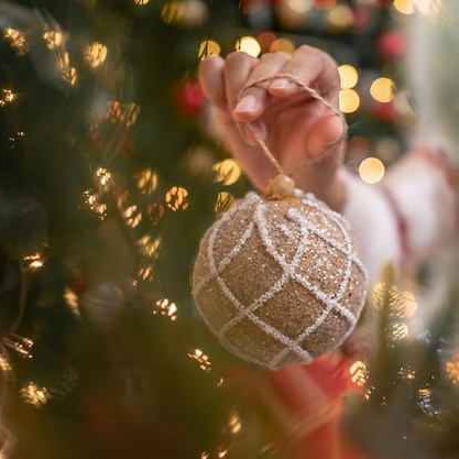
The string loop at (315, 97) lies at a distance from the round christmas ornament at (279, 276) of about 0.103m.
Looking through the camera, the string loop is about 0.460m away.
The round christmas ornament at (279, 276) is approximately 0.077m in width.
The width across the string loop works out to 0.047m.
